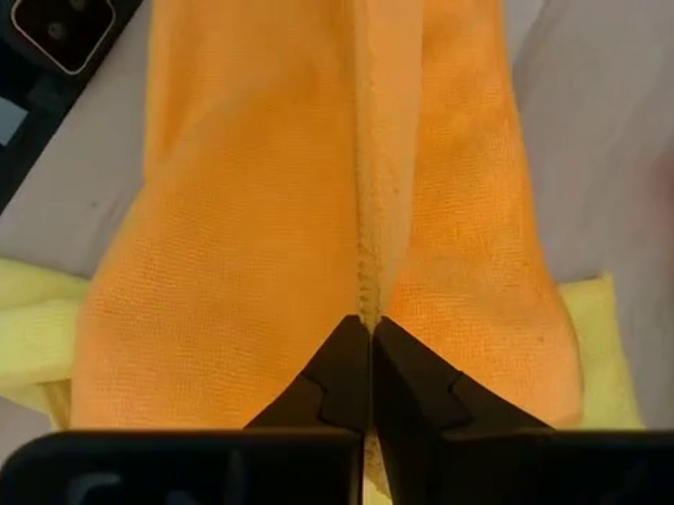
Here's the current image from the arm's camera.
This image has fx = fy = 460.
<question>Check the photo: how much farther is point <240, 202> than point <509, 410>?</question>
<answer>13.4 cm</answer>
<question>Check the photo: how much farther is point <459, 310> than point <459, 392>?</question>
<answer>10.8 cm</answer>
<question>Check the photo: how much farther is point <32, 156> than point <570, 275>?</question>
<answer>3.2 cm</answer>
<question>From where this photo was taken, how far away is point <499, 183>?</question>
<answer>20.0 cm</answer>
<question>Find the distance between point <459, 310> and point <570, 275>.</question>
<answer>6.2 cm</answer>
